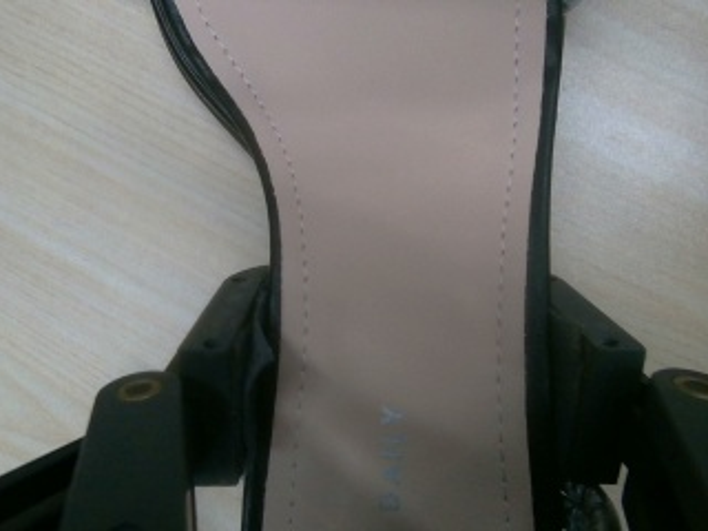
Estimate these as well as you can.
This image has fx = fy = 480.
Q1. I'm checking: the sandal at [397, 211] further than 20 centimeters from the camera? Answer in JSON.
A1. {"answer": false}

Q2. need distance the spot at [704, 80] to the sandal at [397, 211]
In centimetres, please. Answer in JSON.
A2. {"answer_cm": 9.0}

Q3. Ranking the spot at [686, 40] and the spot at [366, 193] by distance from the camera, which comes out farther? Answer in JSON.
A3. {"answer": "spot at [686, 40]"}

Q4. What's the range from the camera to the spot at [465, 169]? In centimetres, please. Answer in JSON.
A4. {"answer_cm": 8.4}

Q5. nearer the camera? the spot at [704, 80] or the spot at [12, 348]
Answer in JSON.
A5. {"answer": "spot at [704, 80]"}

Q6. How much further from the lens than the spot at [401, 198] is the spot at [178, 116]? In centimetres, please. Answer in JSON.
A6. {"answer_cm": 4.2}

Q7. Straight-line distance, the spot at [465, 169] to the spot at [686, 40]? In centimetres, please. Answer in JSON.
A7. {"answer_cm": 7.7}

